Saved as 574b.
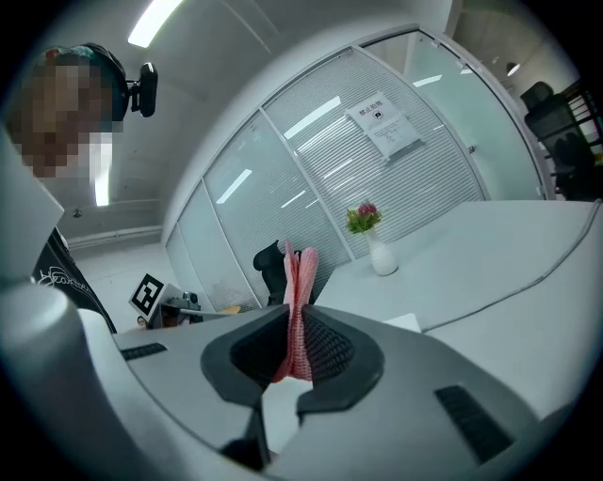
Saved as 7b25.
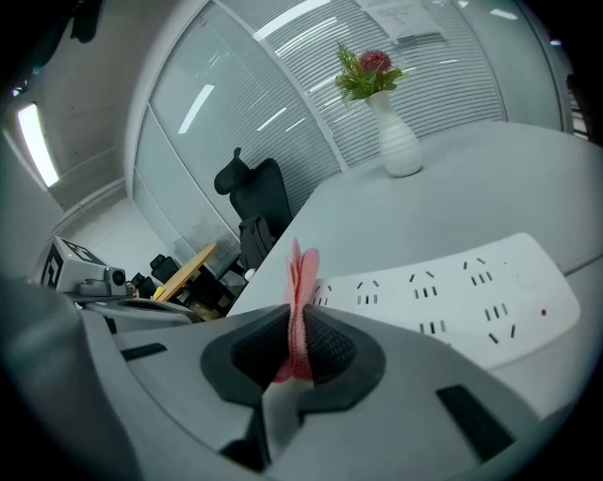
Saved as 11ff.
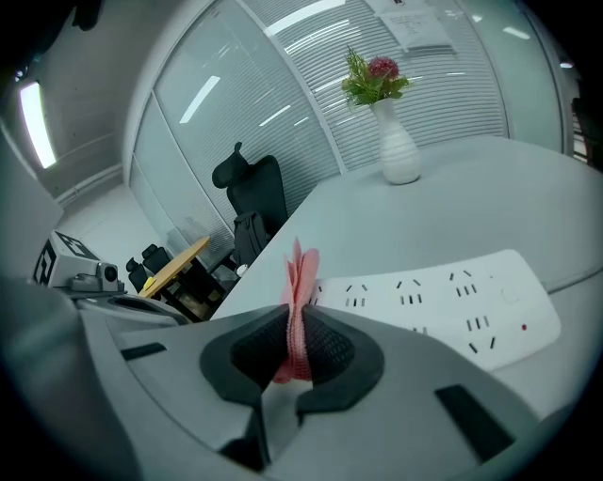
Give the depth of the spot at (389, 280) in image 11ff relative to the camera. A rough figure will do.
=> 10 cm
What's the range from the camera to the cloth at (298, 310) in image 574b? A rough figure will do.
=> 10 cm
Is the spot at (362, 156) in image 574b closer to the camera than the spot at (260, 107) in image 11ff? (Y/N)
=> N
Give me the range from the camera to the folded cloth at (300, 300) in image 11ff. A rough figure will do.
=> 10 cm
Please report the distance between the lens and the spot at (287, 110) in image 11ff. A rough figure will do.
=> 62 cm
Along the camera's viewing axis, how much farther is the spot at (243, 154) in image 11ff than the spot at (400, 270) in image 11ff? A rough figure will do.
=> 70 cm
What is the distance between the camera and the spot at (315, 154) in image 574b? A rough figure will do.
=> 100 cm
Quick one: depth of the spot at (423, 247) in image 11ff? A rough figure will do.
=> 14 cm
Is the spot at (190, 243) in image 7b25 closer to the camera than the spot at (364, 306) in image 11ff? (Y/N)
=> N
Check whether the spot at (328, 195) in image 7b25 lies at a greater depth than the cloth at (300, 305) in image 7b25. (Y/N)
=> Y
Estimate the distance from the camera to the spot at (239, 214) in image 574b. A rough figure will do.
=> 140 cm
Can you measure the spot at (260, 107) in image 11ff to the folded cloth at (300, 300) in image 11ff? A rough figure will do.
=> 98 cm
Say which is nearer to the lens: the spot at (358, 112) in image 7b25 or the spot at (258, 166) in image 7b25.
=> the spot at (358, 112) in image 7b25
